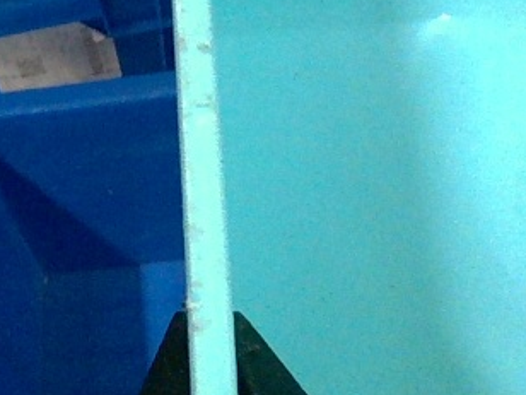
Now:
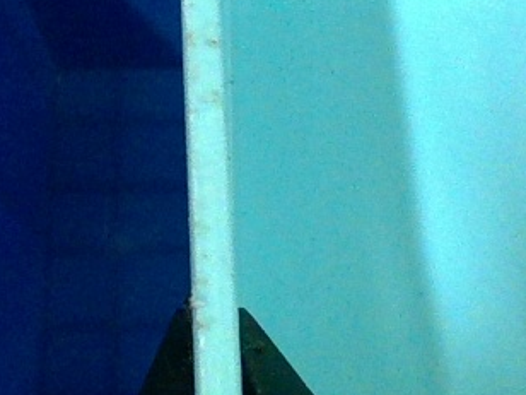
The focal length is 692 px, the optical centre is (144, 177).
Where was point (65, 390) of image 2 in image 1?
out of view
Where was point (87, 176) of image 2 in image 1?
[69, 350]
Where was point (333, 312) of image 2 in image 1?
out of view
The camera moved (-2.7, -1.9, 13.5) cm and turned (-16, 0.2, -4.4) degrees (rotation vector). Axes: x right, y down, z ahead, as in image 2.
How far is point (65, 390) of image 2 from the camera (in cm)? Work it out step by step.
In image 1: out of view, so can't triangulate
Depth by eye ≈ 28.6 cm
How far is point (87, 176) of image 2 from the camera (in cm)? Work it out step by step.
In image 1: (69, 350)
Lens distortion: small
Corrected for the turn = (69, 350) rotated by (16, -0.2, 4.4) degrees = (63, 147)
Disparity in y = 147 - 176 = -29 px
Pixels from centre = 147 - 177 = -30 px
Depth = (focal length × move down - pixels from centre × move ahead) / disparity = (692 × (-1.9) - (-30) × 13.5) / (-29) = (-1314.8 - (-405)) / (-29) = -909.8 / (-29) = 31.4 cm
